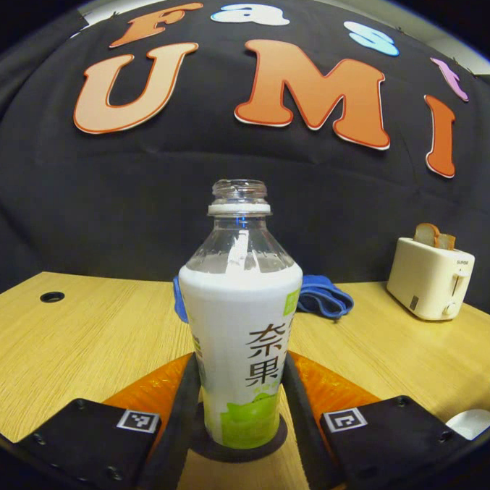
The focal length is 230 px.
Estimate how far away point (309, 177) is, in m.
0.425
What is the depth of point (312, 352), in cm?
27.7
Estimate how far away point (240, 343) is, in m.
0.088
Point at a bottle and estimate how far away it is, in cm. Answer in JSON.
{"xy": [240, 277], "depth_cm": 8.2}
